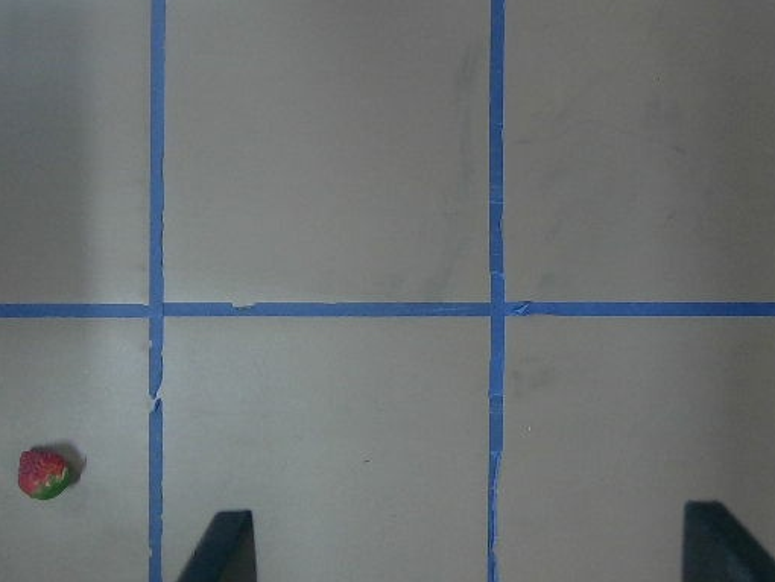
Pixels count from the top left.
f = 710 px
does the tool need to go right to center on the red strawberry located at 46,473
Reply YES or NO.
NO

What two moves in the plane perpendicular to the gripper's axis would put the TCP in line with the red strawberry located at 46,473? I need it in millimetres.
Move the gripper 267 millimetres left and 117 millimetres down.

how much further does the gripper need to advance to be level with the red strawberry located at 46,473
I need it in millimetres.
313 millimetres or so.

